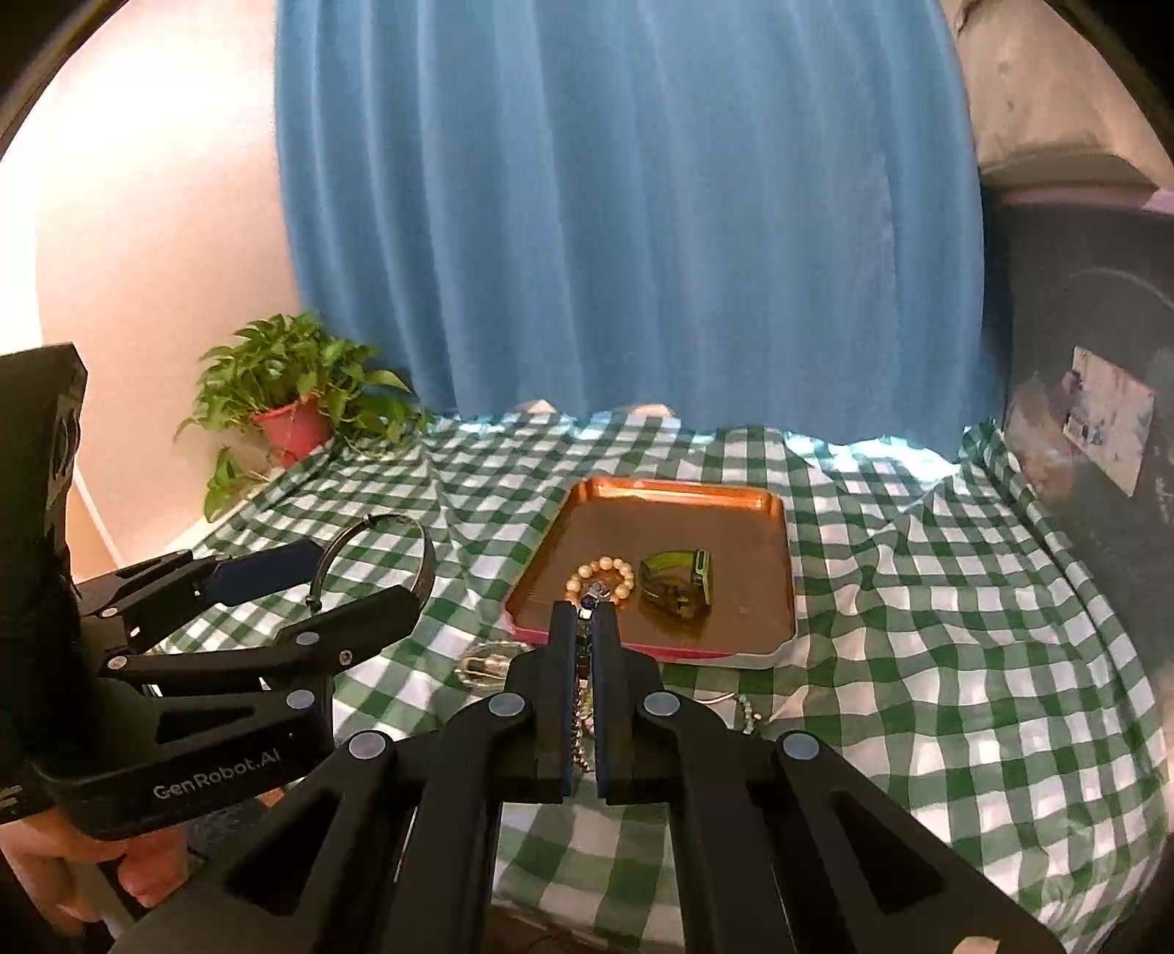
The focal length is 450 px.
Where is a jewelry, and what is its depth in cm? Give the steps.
Pixel: (585, 581)
Edge pixels: (566, 582), (635, 577)
Apparent span = sqrt((635 - 566)^2 + (582 - 577)^2) = 69 px
True span ≈ 6.3 cm
Distance from the camera = focal length * true span / apparent span = 450 * 6.3 / 69 = 41.1 cm
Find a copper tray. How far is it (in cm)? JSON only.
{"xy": [621, 518], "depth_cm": 50.9}
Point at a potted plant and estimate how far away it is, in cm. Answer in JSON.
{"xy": [283, 395], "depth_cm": 65.6}
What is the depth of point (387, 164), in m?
0.56
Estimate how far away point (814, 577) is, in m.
0.39
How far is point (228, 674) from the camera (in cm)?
8.1
